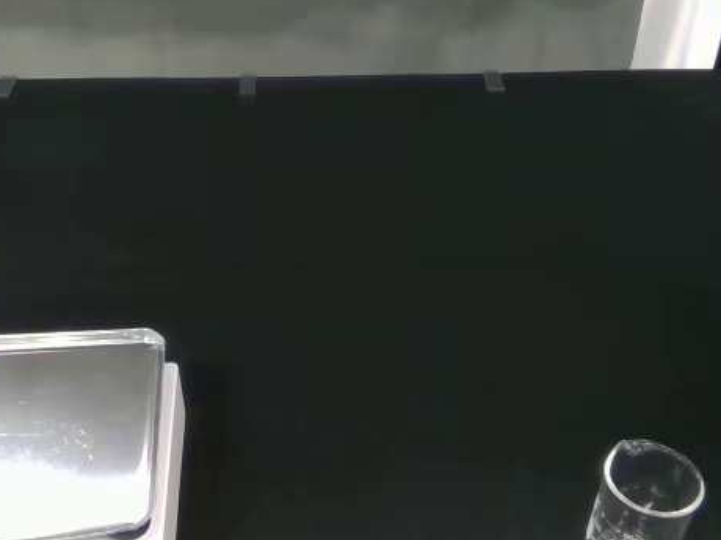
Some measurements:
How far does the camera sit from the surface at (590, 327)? 758 millimetres
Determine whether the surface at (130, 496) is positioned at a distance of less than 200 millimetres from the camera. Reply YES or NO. NO
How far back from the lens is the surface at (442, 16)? 1333 millimetres
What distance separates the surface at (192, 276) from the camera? 790 millimetres
